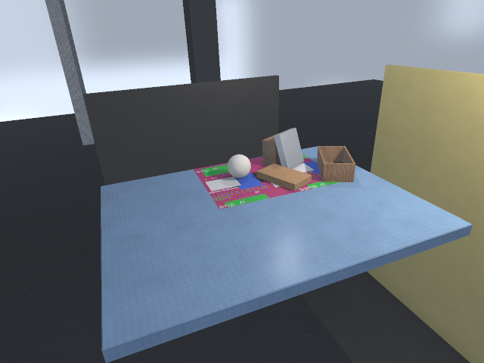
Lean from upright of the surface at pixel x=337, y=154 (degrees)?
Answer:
0 deg
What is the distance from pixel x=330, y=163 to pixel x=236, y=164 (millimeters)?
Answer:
250 mm
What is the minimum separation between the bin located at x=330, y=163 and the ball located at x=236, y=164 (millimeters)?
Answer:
197 mm
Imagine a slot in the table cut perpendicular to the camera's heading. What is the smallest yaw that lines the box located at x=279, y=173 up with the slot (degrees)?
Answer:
45 deg
